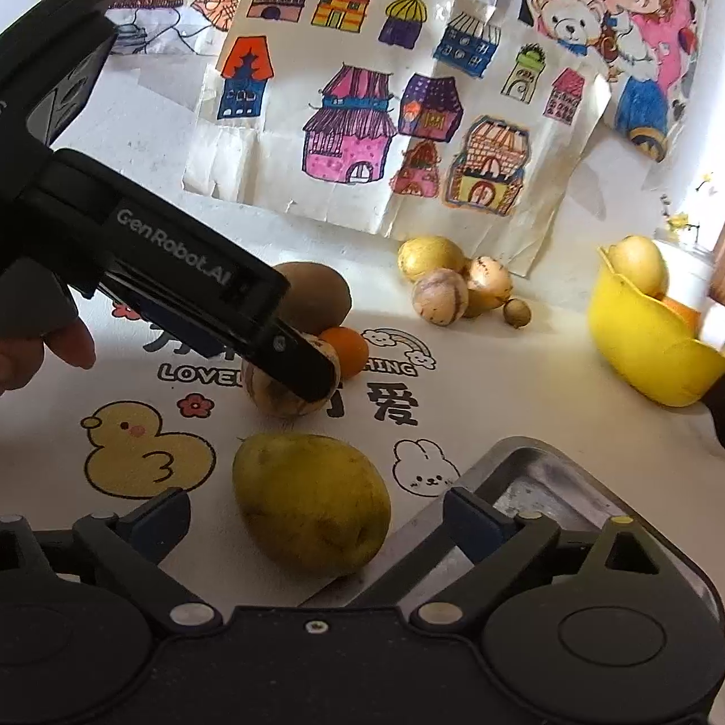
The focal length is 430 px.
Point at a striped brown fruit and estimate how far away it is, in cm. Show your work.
Location: (439, 295)
Opposite edges: (440, 268), (440, 325)
Span in the image = 325 - 268 = 57 px
Real span ≈ 4.6 cm
Depth = focal length · real span / span in the image = 430 · 4.6 / 57 = 34.7 cm
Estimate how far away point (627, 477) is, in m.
0.248
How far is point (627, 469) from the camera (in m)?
0.255
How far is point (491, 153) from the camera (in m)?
0.332
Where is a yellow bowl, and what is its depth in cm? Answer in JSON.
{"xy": [647, 344], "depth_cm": 30.3}
